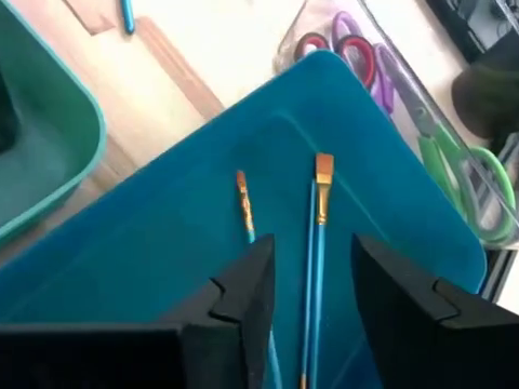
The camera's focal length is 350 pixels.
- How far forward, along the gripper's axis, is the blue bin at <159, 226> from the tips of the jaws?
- 3.6 inches
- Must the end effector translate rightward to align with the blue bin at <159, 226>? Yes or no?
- no
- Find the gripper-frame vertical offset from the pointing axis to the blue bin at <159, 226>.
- down 1.5 inches
